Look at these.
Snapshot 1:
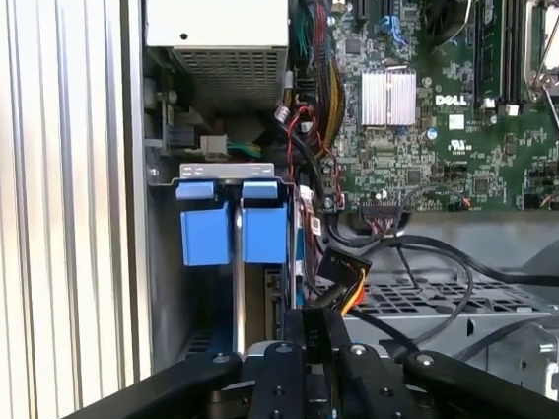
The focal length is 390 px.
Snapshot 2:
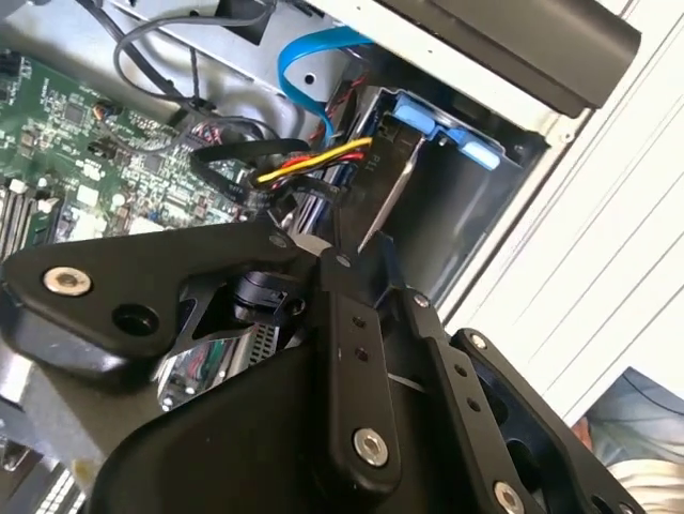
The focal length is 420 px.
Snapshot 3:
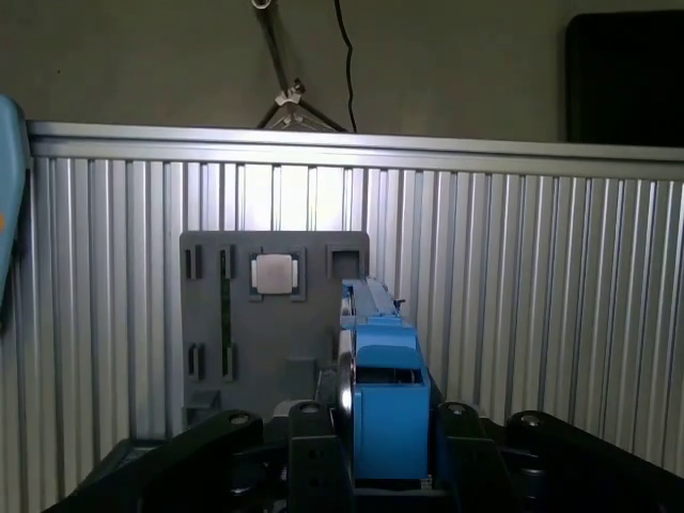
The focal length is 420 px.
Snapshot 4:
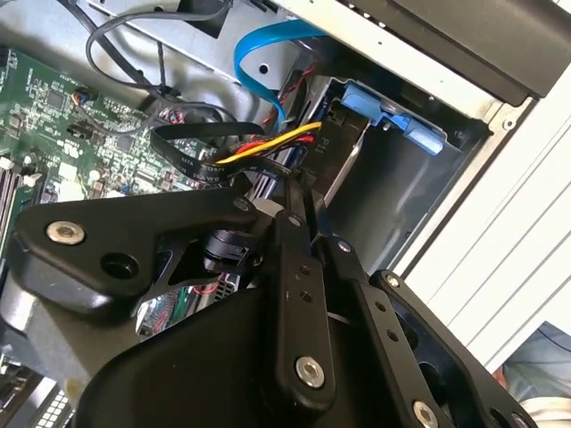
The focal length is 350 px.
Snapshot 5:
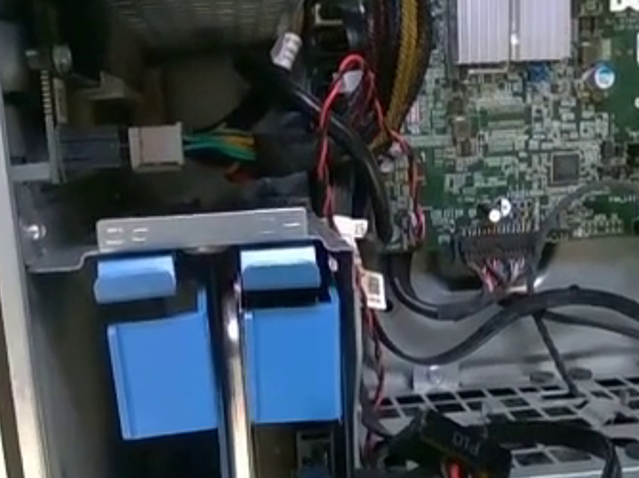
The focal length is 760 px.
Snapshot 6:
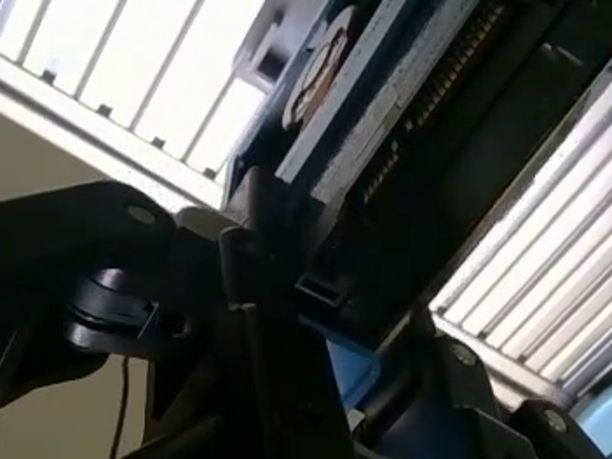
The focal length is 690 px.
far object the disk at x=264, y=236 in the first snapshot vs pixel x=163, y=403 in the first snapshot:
disk at x=264, y=236 in the first snapshot
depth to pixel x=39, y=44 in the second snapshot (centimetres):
28.3
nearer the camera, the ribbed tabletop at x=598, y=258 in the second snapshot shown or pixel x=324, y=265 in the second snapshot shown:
pixel x=324, y=265 in the second snapshot shown
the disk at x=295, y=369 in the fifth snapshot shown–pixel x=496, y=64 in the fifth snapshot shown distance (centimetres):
18.0
